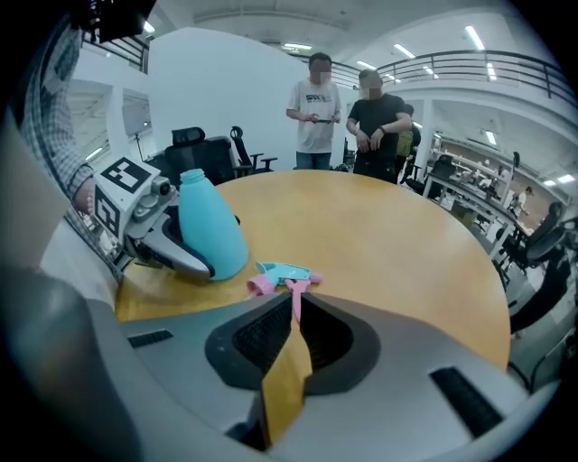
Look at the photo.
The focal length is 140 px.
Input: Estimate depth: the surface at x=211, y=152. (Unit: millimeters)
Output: 1462mm.
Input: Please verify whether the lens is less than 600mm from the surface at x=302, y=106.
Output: no
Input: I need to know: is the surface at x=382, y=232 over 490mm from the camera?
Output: no
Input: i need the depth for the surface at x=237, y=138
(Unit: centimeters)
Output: Estimated at 151.8cm.
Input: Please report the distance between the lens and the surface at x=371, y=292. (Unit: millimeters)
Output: The depth is 160mm.
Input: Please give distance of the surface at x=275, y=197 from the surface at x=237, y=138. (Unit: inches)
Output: 64.8in
